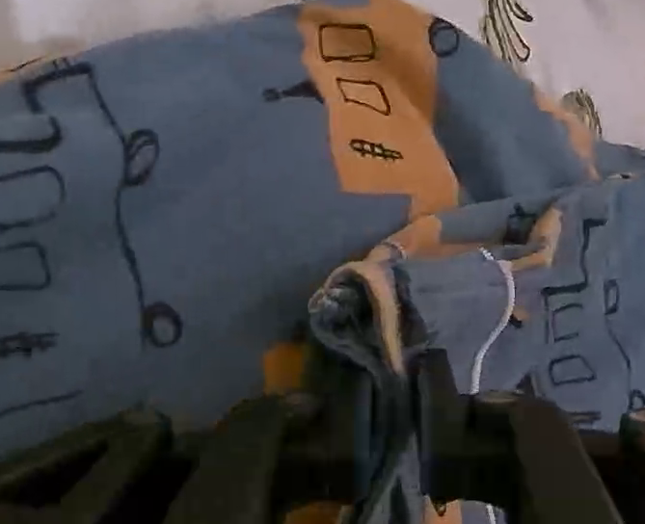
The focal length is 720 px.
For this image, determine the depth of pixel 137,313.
5.2 in
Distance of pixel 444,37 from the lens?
7.3 in
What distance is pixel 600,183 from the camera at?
8.5 in
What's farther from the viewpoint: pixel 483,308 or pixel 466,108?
Pixel 466,108
